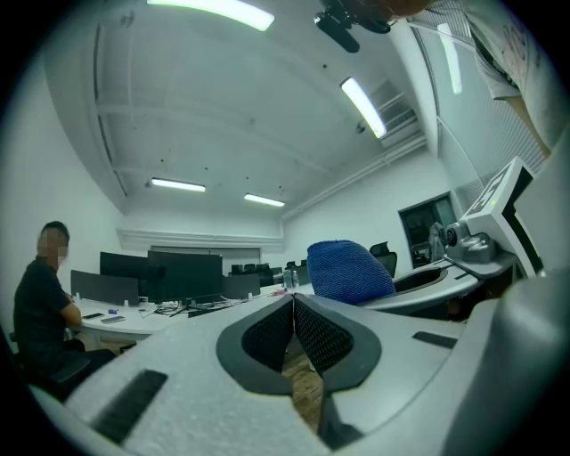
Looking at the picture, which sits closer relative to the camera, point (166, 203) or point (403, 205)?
point (403, 205)

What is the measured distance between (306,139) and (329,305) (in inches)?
124.65

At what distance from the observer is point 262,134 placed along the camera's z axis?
2307 mm

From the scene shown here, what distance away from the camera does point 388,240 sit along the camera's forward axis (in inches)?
100.73

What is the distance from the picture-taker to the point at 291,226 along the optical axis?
480.4cm

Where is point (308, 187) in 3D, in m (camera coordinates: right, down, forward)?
(0.639, -1.317, 4.302)

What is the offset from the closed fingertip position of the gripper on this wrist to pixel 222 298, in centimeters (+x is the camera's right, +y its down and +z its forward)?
(-66.5, 64.9, 103.9)

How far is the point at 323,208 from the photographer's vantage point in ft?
12.759

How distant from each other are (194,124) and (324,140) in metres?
2.620

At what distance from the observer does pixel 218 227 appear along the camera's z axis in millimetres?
3863

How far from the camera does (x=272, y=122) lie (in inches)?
83.41

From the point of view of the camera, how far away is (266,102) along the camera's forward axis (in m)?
1.749

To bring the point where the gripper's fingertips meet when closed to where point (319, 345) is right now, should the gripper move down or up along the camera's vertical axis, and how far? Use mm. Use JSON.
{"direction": "down", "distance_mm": 22}

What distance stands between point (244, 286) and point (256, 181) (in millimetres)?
3112

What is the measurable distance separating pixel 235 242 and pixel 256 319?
4.435 m

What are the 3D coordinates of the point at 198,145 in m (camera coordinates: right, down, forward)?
(-1.884, -1.696, 2.218)

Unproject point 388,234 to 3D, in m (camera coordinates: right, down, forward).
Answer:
(2.189, 0.162, 2.566)

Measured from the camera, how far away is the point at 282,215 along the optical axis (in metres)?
5.058

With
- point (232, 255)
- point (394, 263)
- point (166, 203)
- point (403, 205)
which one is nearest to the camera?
point (394, 263)

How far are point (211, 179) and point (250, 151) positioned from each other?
143.3 centimetres

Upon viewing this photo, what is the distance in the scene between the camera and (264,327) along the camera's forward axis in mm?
70

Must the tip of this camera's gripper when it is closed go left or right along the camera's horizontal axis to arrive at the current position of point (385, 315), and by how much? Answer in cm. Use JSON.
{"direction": "right", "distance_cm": 4.6}

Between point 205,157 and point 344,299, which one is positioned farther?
point 205,157

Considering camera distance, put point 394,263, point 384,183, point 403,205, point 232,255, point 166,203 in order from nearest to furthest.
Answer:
point 394,263
point 403,205
point 384,183
point 166,203
point 232,255

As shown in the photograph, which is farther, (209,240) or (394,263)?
(209,240)

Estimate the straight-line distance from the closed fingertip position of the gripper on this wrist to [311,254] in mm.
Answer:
42

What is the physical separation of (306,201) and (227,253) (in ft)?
10.185
